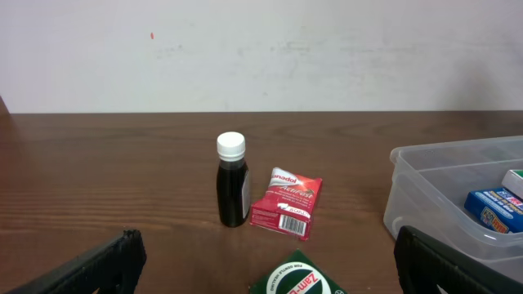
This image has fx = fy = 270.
What's nearer the fingertips, the container at (444, 170) or the bottle? -> Closer one's the bottle.
Sideways distance, fingertips to the blue box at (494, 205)? -> 271 millimetres to the right, more or less.
Along the line the hand is pointing, how far ahead of the fingertips does the blue box lie? -> Something like 176 millimetres.
